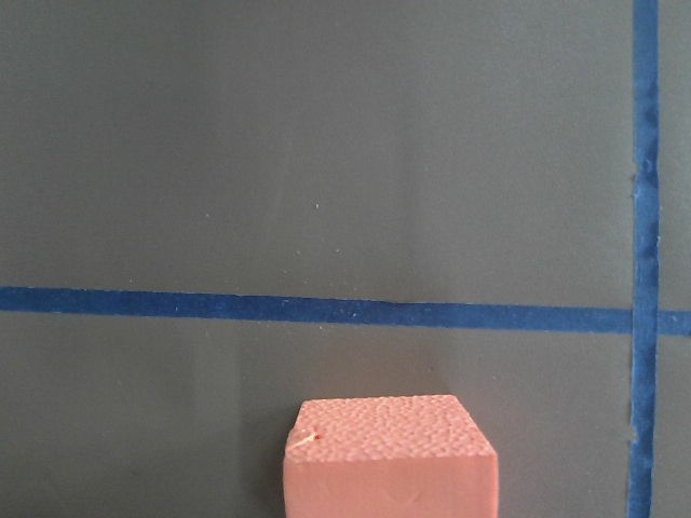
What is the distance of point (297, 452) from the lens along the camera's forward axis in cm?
14.3

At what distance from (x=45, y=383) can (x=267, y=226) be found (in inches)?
4.26

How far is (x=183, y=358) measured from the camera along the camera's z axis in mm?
198

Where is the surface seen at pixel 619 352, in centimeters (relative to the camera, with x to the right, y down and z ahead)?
(10.7, 3.6, 19.6)

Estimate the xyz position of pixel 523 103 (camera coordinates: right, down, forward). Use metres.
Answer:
(0.070, -0.062, 0.197)

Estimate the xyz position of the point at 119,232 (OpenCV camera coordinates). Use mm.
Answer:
(-90, -11, 199)

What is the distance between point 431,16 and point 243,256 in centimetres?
12.0

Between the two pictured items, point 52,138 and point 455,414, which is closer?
point 455,414

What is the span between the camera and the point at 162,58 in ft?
0.653

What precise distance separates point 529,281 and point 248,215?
0.113 meters

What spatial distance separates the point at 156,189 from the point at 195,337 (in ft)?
0.199

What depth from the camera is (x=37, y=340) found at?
0.653ft

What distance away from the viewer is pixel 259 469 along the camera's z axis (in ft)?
0.649

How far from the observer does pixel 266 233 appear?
19.8cm

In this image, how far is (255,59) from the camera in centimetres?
19.8

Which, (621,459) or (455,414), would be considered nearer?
(455,414)

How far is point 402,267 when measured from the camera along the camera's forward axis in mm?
197

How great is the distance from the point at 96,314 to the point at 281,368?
76mm

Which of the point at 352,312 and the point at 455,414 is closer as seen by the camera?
the point at 455,414

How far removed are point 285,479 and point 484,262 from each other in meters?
0.110

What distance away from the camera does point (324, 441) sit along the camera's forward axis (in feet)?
0.496
